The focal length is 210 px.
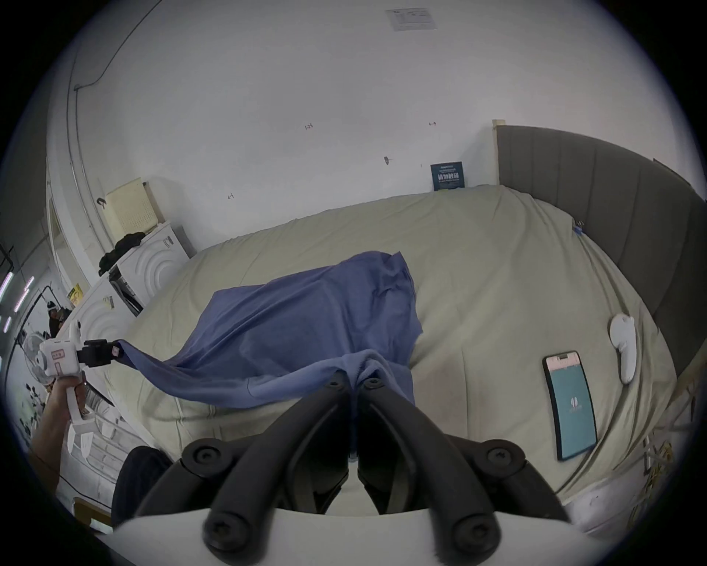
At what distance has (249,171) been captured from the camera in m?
1.03

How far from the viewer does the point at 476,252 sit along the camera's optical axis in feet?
1.47

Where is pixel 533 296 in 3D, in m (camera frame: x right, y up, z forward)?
(0.346, -0.025, 0.304)

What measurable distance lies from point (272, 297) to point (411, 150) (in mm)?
951

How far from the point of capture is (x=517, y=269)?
363mm

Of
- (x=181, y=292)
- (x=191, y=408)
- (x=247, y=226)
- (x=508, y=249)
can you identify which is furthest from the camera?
(x=247, y=226)

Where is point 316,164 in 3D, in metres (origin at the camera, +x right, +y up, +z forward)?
(-0.201, 0.633, 0.990)

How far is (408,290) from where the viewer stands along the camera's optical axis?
1.339 feet

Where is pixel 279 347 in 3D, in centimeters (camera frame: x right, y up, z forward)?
(-14.7, -12.7, 38.4)

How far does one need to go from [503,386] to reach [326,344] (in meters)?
0.30

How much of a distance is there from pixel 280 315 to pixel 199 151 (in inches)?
52.55

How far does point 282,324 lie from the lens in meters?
0.43

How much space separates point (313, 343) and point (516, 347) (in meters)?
0.35

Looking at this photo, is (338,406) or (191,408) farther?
(191,408)

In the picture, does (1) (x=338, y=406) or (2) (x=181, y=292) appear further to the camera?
(2) (x=181, y=292)

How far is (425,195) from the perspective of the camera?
87.2 centimetres

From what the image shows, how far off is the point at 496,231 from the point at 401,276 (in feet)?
1.09

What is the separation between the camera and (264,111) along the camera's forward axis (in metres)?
0.80

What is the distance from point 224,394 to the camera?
281mm

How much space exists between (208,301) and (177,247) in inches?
42.06

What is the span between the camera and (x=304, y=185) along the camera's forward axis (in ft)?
3.50

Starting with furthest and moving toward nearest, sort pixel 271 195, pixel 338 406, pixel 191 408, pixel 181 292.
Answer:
pixel 271 195 → pixel 181 292 → pixel 191 408 → pixel 338 406

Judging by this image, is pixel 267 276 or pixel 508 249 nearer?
pixel 508 249
